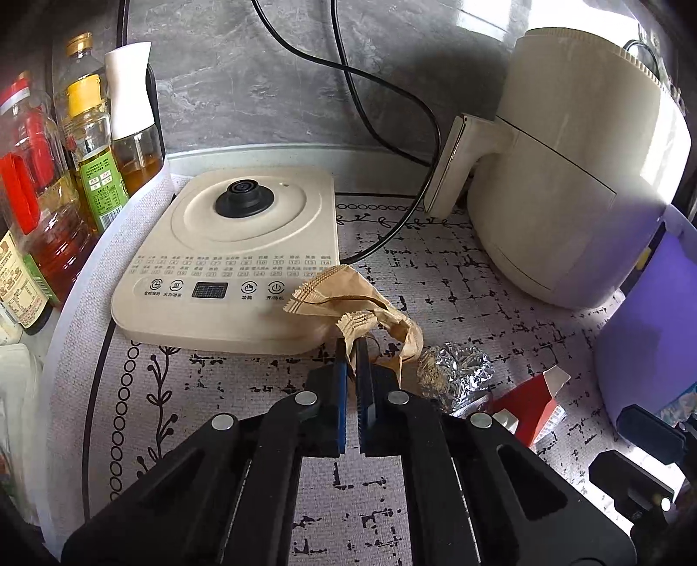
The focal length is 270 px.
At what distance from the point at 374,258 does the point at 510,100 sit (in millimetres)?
217

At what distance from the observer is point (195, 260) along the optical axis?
176 millimetres

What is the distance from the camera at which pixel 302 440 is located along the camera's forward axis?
0.069m

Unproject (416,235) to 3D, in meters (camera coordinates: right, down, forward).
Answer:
(0.072, -0.046, 0.271)

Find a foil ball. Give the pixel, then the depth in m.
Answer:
(458, 374), 0.127 m

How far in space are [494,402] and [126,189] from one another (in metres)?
0.375

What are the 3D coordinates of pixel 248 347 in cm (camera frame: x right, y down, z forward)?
(-5.7, 3.9, 14.2)

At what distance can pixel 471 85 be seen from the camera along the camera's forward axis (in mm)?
247

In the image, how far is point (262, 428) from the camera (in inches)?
2.57

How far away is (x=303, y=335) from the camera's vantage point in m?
0.144

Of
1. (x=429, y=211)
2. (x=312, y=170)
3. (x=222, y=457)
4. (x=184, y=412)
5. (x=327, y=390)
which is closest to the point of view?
(x=222, y=457)

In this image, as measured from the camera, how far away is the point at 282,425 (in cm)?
6.8

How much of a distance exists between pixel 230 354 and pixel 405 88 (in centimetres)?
32.5

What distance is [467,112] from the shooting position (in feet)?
0.905

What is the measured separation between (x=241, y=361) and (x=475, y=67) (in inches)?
15.70

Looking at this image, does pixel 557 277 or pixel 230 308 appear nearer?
pixel 230 308

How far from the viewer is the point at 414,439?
2.44 inches

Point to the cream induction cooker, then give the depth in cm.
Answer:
[235,256], 18.2 cm

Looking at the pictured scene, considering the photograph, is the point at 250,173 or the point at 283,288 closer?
the point at 283,288
